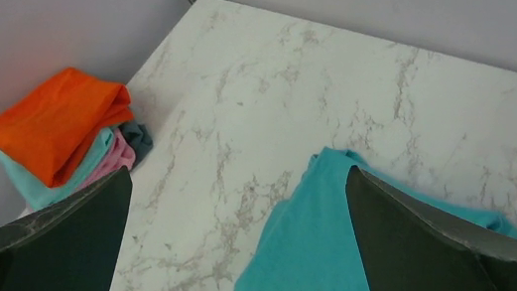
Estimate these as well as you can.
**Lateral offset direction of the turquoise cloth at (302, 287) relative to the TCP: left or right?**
right

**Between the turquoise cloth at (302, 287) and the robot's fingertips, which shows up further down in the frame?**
the turquoise cloth at (302, 287)

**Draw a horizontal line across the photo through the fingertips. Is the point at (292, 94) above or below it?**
above

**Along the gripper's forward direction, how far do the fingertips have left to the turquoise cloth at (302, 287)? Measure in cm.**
4 cm

